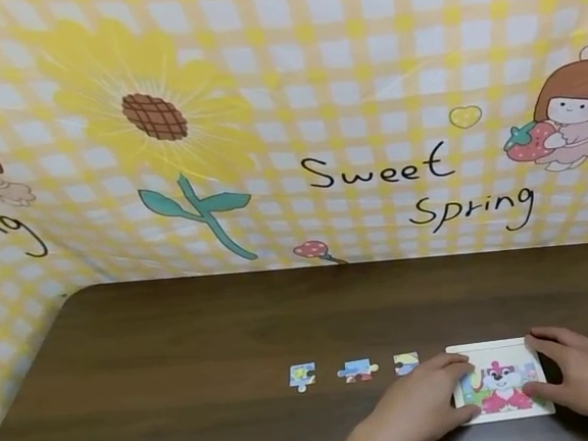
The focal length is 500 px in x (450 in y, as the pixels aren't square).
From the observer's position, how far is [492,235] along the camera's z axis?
0.64 m

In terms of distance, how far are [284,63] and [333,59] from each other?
41 millimetres

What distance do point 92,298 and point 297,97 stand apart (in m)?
0.49

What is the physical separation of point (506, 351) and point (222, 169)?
39.9 centimetres

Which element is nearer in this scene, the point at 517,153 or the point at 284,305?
the point at 517,153

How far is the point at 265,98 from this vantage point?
19.09 inches

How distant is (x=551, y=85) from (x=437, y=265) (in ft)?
1.13

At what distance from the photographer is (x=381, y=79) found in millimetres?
456

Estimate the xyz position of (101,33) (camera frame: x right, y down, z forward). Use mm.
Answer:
(-144, -161, 474)

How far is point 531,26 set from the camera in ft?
1.34

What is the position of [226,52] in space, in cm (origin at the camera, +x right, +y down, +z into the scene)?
(-5.0, -15.0, 45.6)

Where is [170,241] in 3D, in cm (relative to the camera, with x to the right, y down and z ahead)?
(-15.1, 3.2, 69.6)

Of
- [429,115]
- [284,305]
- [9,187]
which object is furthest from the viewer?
[284,305]

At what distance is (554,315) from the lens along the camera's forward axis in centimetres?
57.4

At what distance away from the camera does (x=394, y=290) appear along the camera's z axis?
0.69 meters

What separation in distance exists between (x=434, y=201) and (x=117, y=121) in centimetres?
34.2

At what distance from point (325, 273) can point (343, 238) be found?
10.5 centimetres

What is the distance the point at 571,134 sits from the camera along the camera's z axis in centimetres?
49.6

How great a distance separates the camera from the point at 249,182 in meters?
0.58

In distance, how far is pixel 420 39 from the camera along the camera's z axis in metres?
0.43

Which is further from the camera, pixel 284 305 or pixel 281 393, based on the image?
pixel 284 305

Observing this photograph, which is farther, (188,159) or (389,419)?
(188,159)

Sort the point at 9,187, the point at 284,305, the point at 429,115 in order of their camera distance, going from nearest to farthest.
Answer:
the point at 429,115 → the point at 9,187 → the point at 284,305
